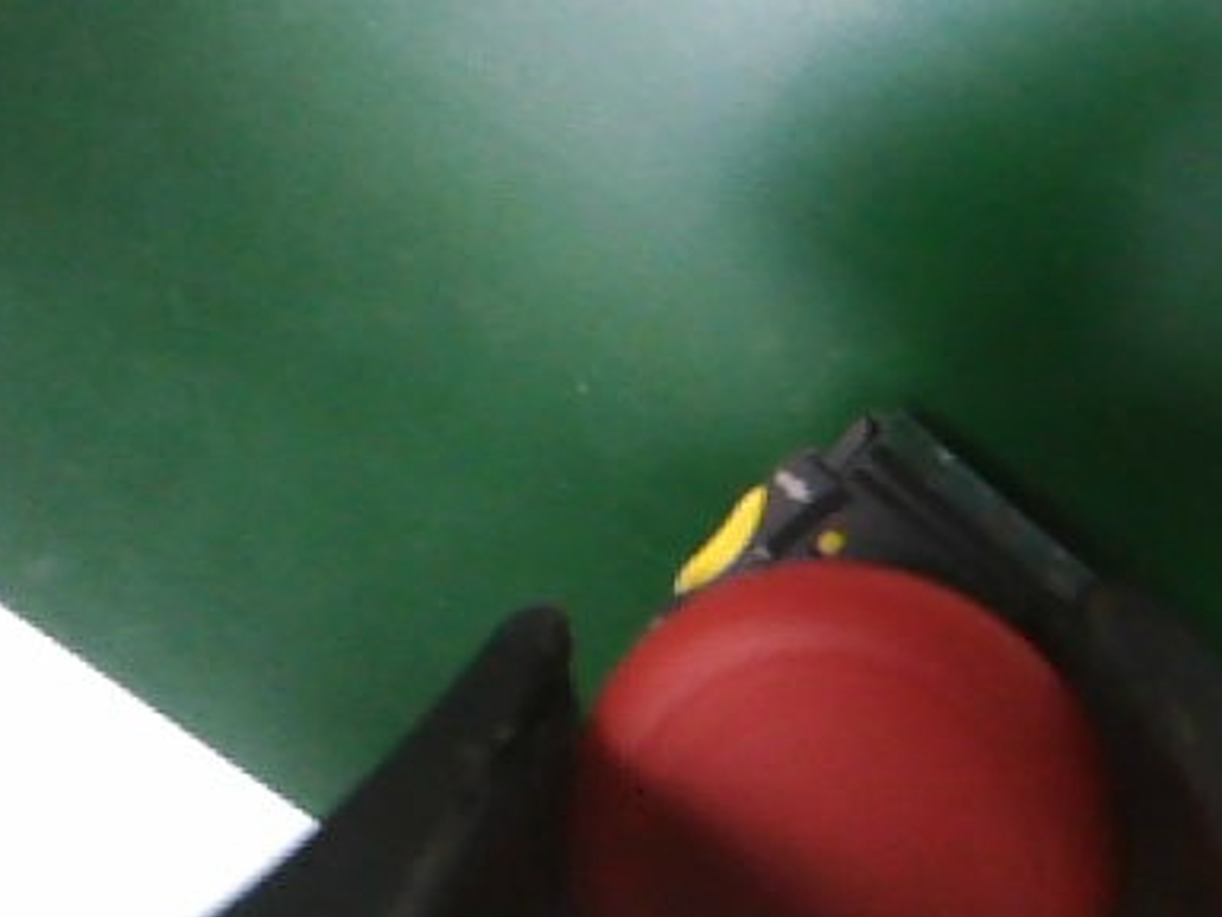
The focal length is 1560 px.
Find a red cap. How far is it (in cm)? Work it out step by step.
Position in the image: (844, 823)
Endpoints: (577, 824), (1109, 824)
Apparent span = 1109 - 577 = 532 px
Real span ≈ 3.3 cm
Depth = focal length · real span / apparent span = 1560 · 3.3 / 532 = 9.7 cm
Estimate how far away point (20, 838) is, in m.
0.28
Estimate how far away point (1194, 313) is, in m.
0.18
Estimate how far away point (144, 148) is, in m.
0.19
